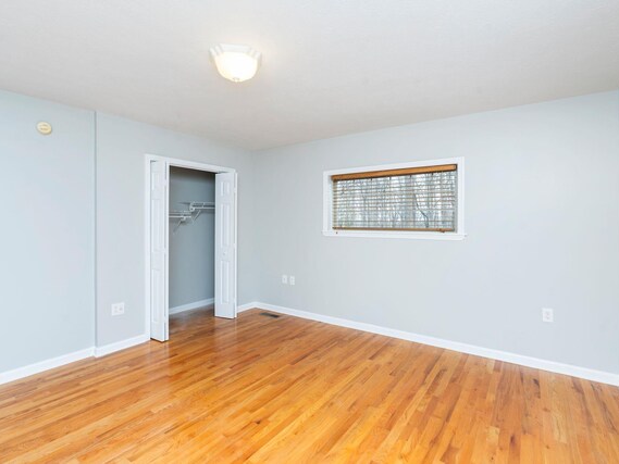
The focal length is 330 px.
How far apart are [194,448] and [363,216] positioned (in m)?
2.91

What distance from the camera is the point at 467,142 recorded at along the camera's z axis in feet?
10.7

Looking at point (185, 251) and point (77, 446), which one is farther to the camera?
point (185, 251)

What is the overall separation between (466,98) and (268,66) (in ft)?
5.60

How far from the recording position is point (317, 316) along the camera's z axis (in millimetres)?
4397

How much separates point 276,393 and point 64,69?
9.12 feet

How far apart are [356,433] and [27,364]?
2786 mm

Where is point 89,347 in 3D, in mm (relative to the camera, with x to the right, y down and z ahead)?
(-2120, 1113, 3238)

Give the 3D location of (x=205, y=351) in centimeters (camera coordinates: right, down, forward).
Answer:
(-105, 120, 336)

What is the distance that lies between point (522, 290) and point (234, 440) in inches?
106

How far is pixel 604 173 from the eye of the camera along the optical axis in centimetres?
267

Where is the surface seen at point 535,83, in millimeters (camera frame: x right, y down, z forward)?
(1710, -1125, 2508)

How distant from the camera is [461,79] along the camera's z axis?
2.47 m

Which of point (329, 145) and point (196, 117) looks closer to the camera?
point (196, 117)

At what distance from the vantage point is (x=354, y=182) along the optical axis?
13.6 feet

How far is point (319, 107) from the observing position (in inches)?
121

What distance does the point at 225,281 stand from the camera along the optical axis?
179 inches

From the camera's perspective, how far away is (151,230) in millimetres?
3659

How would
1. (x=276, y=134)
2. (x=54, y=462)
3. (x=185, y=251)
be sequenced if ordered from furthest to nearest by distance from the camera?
1. (x=185, y=251)
2. (x=276, y=134)
3. (x=54, y=462)

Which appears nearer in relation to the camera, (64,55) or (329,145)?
(64,55)

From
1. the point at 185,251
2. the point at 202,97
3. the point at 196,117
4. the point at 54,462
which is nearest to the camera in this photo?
the point at 54,462

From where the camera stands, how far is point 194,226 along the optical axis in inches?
197

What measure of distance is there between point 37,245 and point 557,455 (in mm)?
4041
